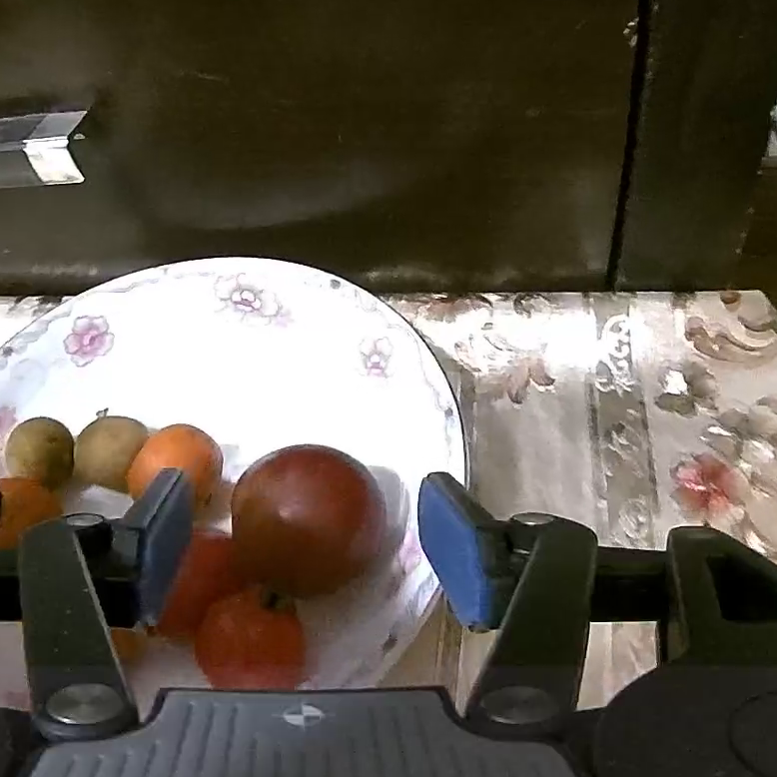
Teleop here, how wide is the large dark tomato seen at <306, 507> so I can set the jaws?
=> 40 mm
Is the floral-covered stool seen at <633, 416> farther from the camera than the large dark tomato seen at <306, 507>, or is it the other way around?
=> The floral-covered stool
Guess how far the white floral plate is from the lens.
=> 261 mm
